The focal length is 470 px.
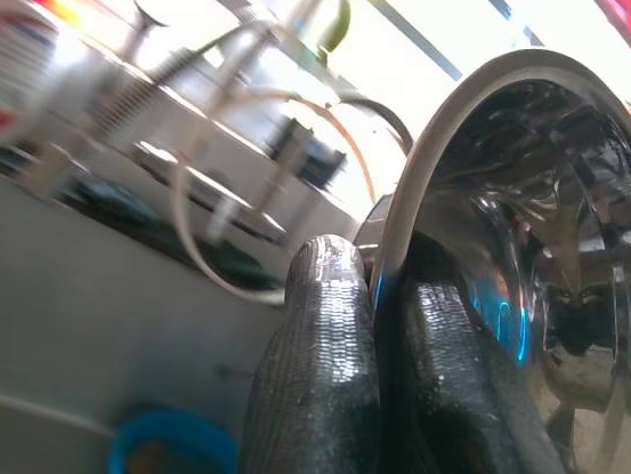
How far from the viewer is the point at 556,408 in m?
0.159

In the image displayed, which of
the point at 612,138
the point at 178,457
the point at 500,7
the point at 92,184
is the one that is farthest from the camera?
the point at 500,7

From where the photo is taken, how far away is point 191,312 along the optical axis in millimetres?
496

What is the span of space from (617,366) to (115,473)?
16.98 inches

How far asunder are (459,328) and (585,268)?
0.432 feet

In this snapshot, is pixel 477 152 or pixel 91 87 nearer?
pixel 477 152

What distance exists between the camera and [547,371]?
0.539 feet

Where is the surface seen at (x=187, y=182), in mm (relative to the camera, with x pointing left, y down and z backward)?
(129, -56, -461)

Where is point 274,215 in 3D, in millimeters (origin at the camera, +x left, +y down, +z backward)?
(46, -25, -516)

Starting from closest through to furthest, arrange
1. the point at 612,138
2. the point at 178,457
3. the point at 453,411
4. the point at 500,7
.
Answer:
the point at 453,411
the point at 612,138
the point at 178,457
the point at 500,7

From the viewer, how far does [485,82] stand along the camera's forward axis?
0.094 meters

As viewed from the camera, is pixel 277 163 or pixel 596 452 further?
pixel 277 163

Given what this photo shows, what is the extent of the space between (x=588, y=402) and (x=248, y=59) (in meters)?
0.411

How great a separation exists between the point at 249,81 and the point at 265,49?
0.115ft

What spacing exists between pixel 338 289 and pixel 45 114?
0.491 m

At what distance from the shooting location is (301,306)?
6.8cm

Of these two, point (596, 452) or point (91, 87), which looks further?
point (91, 87)

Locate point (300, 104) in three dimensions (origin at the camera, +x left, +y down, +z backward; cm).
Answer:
(1.6, -14.2, -48.2)

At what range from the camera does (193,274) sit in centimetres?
48.2

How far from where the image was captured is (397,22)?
550mm

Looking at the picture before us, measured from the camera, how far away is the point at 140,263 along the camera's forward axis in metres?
0.465

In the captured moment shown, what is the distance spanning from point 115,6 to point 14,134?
0.162m

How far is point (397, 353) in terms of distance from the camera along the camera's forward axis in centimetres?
7.0
